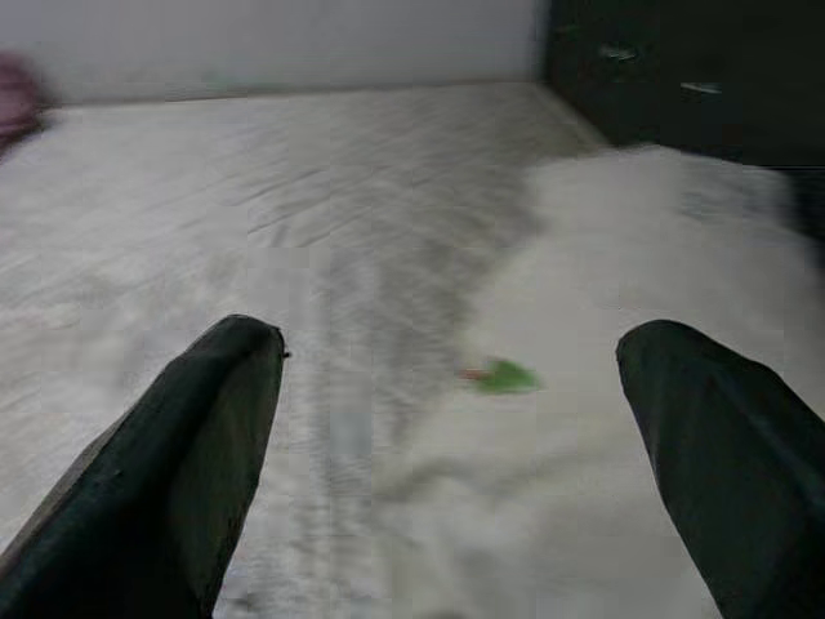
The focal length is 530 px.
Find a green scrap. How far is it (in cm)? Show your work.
Pixel: (505, 377)
Endpoints: (465, 377), (535, 377)
Apparent span = 535 - 465 = 70 px
Real span ~ 5.5 cm
Depth = focal length * real span / apparent span = 530 * 5.5 / 70 = 41.6 cm
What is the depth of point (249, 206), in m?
0.89
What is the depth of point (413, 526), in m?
0.40
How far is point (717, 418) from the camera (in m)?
0.07
